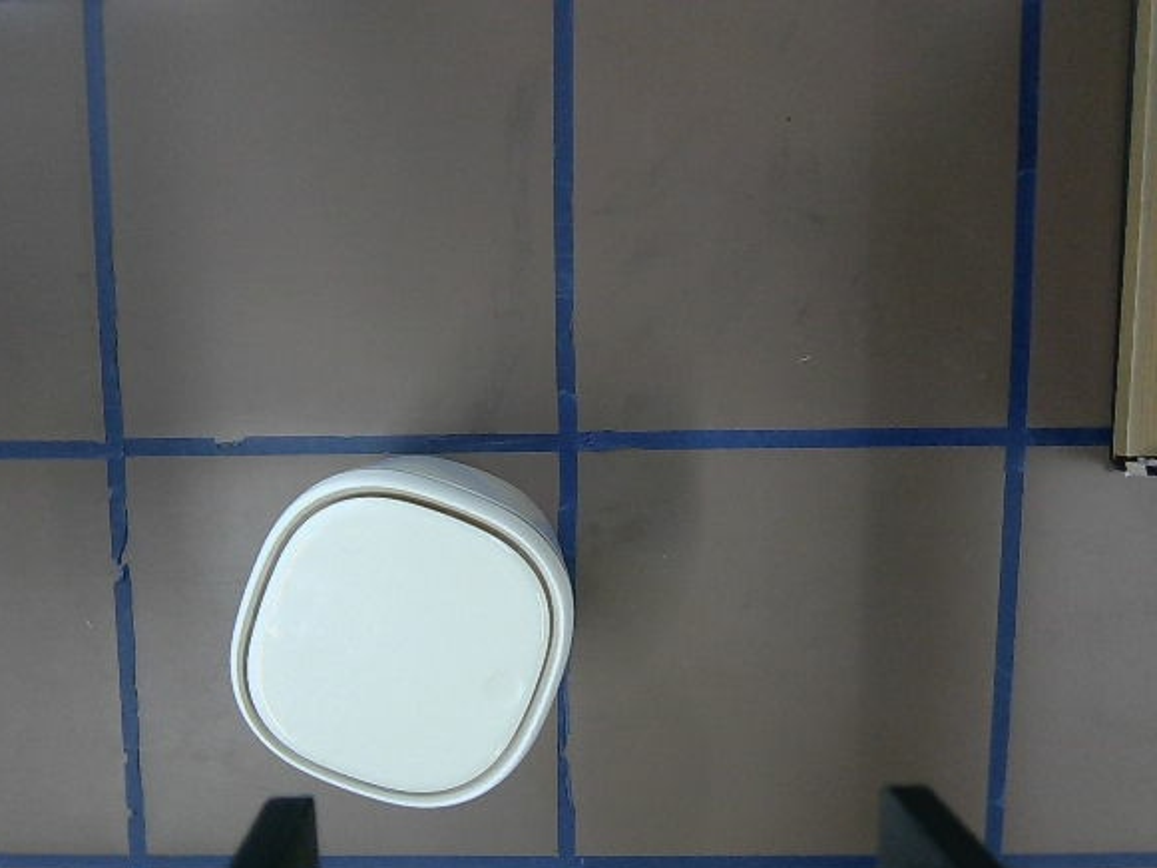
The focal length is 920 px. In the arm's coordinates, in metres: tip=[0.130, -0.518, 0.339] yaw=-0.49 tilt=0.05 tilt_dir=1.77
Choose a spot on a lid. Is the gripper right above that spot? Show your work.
Lid: pixel (393, 655)
Going straight down, the gripper lands at: (573, 594)
Gap right in the image ≈ -0.072 m
Gap up in the image ≈ -0.022 m
Image right, in the arm's axes = (cos(yaw), sin(yaw)) = (cos(-0.49), sin(-0.49)) = (0.882, -0.471)
Image up, in the arm's axes = (-sin(yaw), cos(yaw)) = (0.471, 0.882)
Move = gap right · image right + gap up · image up = -0.072 · (0.882, -0.471) + (-0.022) · (0.471, 0.882) = (-0.074, 0.015) m
Target = tip + move = (0.130, -0.518) + (-0.074, 0.015) = (0.056, -0.503) m
Distance to move = √((-0.074)² + 0.015²) = 0.076 m
Lined up (within 0.02 m)? 0.076 ≥ 0.02, so no
